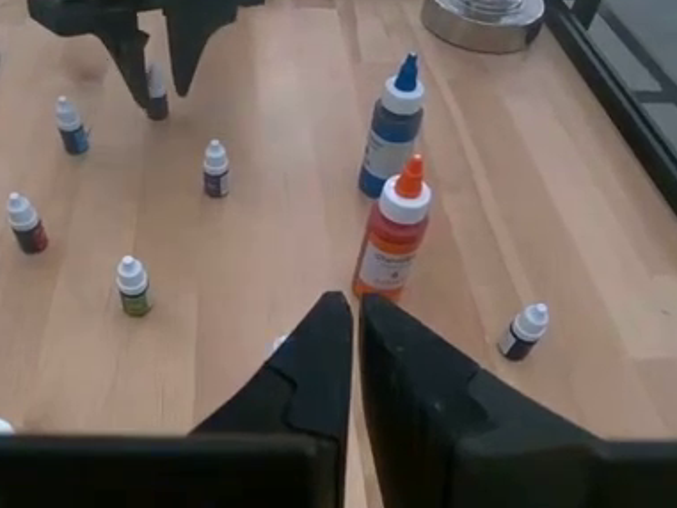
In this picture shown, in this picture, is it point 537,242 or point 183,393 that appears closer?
point 183,393

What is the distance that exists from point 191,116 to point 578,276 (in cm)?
33.7

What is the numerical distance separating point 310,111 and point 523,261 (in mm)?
226

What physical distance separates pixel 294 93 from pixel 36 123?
22.7 centimetres

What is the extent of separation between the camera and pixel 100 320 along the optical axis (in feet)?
1.177

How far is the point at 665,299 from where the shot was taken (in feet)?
1.410

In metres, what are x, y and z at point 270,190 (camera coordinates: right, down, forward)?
(-0.054, -0.050, 0.450)

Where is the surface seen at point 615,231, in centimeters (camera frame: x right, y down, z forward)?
(21.5, -1.8, 46.7)

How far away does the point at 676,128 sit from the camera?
201.2 cm

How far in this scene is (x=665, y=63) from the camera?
228.4 centimetres

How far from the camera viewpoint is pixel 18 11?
1.864ft

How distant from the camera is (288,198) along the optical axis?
448 mm

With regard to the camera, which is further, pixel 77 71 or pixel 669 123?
pixel 669 123

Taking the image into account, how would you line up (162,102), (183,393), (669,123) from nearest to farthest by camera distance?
(183,393), (162,102), (669,123)

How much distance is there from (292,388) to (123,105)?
0.485 meters

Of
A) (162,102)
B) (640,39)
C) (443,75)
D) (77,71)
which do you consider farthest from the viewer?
(640,39)

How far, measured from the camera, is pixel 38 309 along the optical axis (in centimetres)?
35.7

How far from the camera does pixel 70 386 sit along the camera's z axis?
0.329 m

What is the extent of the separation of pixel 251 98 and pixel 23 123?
19.7 centimetres

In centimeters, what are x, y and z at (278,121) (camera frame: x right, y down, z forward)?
(-5.4, -11.7, 50.5)

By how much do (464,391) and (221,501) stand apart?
4.2 cm

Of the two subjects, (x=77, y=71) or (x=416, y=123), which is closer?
(x=416, y=123)

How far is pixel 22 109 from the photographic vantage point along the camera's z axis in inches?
18.67
